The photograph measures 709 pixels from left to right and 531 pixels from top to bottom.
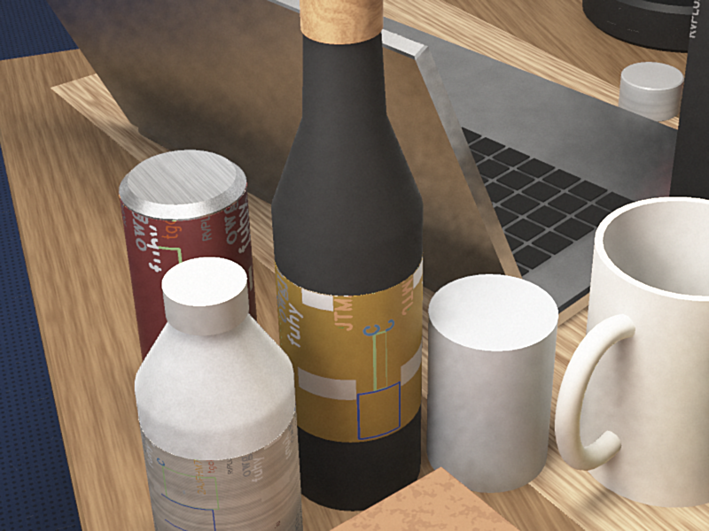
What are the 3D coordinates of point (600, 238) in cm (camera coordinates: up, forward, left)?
(1.1, 55.9, -10.2)

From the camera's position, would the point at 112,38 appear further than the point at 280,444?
Yes

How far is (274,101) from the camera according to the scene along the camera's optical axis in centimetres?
66.0

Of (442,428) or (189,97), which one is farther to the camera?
(189,97)

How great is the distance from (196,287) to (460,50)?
504mm

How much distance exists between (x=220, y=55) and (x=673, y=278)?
0.242m

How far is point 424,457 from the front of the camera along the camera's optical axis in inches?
24.15

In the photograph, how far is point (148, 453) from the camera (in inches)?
19.86

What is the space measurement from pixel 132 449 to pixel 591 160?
34.0 centimetres

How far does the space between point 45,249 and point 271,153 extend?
144mm

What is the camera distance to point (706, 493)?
58.1 cm

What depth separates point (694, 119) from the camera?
0.635 meters

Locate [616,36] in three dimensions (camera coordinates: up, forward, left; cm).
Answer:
(16.4, 96.8, -18.8)

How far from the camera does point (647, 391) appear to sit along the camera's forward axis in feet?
1.813

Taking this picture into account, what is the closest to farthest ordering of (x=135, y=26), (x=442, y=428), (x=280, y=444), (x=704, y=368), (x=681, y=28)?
(x=280, y=444)
(x=704, y=368)
(x=442, y=428)
(x=135, y=26)
(x=681, y=28)

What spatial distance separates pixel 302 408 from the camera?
1.848 ft

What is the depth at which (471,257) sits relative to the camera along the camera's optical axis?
645 mm
